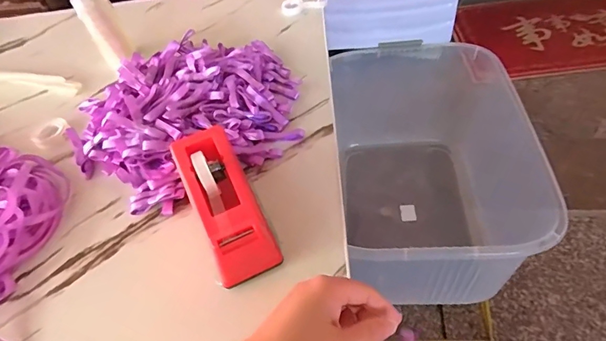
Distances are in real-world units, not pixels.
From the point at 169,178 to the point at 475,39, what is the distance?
1.731m

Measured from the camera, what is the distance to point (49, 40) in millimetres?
767

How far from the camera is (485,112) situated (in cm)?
79.6

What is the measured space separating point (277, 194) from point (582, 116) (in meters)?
1.443

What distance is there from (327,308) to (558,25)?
6.868ft

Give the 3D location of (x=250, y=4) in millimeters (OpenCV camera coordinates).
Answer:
(-95, -300, 719)

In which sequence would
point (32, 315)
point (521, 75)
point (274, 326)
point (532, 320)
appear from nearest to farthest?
1. point (274, 326)
2. point (32, 315)
3. point (532, 320)
4. point (521, 75)

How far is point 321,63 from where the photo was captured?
0.588 meters

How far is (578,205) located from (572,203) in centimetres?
2.3

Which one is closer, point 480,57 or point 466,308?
point 480,57

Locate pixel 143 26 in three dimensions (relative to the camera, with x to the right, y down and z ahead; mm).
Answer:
(-296, -267, 738)

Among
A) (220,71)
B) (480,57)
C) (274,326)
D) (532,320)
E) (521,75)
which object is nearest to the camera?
(274,326)

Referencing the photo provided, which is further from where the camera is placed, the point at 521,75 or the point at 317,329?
the point at 521,75

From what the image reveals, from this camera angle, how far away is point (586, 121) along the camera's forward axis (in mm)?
1407

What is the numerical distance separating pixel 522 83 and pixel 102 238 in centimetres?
162.0

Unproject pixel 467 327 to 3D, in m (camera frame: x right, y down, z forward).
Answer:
(0.421, 0.404, 1.021)

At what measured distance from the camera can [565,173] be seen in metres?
1.262

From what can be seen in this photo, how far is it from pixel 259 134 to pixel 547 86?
1.509 m

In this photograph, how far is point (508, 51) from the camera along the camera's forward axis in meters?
1.718

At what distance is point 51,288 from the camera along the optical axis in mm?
398

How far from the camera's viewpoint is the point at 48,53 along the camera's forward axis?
2.565ft

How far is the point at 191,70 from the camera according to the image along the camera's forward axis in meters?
0.545

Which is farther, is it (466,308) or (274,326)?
(466,308)
